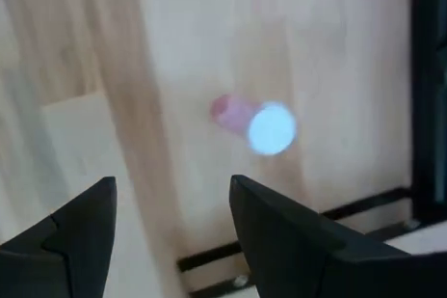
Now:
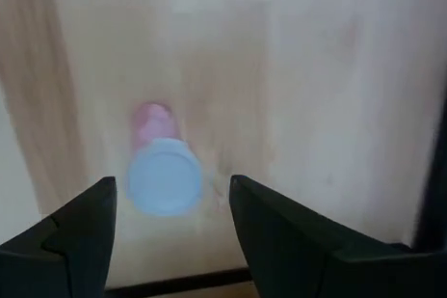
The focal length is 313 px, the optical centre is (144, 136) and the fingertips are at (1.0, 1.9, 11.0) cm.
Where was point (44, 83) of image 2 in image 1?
[138, 90]
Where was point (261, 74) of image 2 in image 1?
[288, 68]
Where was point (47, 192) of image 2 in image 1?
[139, 177]
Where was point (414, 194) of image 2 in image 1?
[405, 146]
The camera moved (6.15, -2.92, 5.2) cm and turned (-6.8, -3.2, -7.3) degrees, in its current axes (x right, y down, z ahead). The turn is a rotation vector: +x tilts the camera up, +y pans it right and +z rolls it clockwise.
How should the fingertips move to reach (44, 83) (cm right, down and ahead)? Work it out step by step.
In image 1: (138, 90)
Lens distortion: small
Without the rotation = (138, 90) rotated by (6.8, 3.2, 7.3) degrees = (164, 52)
Shift in x = 164 - 44 = 120 px
Pixels from centre = 164 - 144 = 20 px
Depth = (focal length * move right - pixels from centre * move ahead) / shift = (313 * 6.15 - 20 * 5.2) / 120 = (1924.95 - 104) / 120 = 1820.95 / 120 = 15.2 cm
Right of the camera = (x - centre x) * depth / focal length = (44 - 144) * 15.2 / 313 = -4.9 cm
Down from the camera = (y - centre y) * depth / focal length = (83 - 136) * 15.2 / 313 = -2.6 cm
Offset = (right, down, depth) - fingertips = (-4.9, -2.6, 15.2) - (1.0, 1.9, 11.0) = (-5.9, -4.5, 4.2) cm
Would closing now pinch that exact spot? no
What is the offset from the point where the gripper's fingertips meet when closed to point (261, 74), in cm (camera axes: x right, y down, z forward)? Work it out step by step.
In image 1: (288, 68)
Lens distortion: small
Without the rotation = (288, 68) rotated by (6.8, 3.2, 7.3) degrees = (325, 47)
Shift in x = 325 - 261 = 64 px
Pixels from centre = 325 - 144 = 181 px
Depth = (focal length * move right - pixels from centre * move ahead) / shift = (313 * 6.15 - 181 * 5.2) / 64 = (1924.95 - 941.2) / 64 = 983.75 / 64 = 15.4 cm
Right of the camera = (x - centre x) * depth / focal length = (261 - 144) * 15.4 / 313 = 5.8 cm
Down from the camera = (y - centre y) * depth / focal length = (74 - 136) * 15.4 / 313 = -3.1 cm
Offset = (right, down, depth) - fingertips = (5.8, -3.1, 15.4) - (1.0, 1.9, 11.0) = (4.8, -5.0, 4.4) cm
Would closing now pinch that exact spot? no
